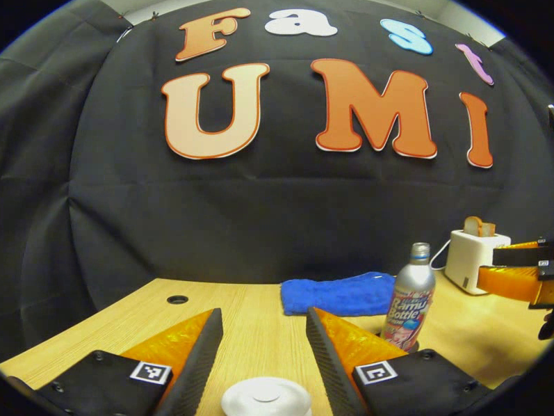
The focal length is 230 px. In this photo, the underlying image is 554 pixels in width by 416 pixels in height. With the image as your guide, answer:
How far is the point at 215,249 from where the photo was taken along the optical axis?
0.594 m

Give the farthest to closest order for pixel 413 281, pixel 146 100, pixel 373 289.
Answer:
pixel 146 100
pixel 373 289
pixel 413 281

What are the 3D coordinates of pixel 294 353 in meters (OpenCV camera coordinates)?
(0.033, 0.261, 0.284)

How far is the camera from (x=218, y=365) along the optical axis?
0.241 m

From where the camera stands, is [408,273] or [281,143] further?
[281,143]

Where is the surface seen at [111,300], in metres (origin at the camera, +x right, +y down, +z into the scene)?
(-0.559, 0.354, 0.539)

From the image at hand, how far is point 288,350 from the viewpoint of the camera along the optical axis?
0.955 feet

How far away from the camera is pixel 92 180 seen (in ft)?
1.693

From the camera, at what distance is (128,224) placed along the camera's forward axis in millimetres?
564

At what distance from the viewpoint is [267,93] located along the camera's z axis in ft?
1.749

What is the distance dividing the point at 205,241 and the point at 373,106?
0.632 meters

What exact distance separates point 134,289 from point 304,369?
61.4 cm

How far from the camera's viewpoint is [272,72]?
0.523 meters

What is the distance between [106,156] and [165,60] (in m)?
0.410

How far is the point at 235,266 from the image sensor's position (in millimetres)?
604

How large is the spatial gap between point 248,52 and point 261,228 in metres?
0.604

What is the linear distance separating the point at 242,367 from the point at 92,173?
0.716 metres

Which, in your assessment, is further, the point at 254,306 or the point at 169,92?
the point at 169,92

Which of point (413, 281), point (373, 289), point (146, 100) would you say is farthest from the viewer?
point (146, 100)

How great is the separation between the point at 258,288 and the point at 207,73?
2.387ft

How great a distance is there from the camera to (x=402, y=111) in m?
0.504

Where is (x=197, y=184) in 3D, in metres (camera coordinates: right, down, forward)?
(-0.211, -0.073, 0.566)
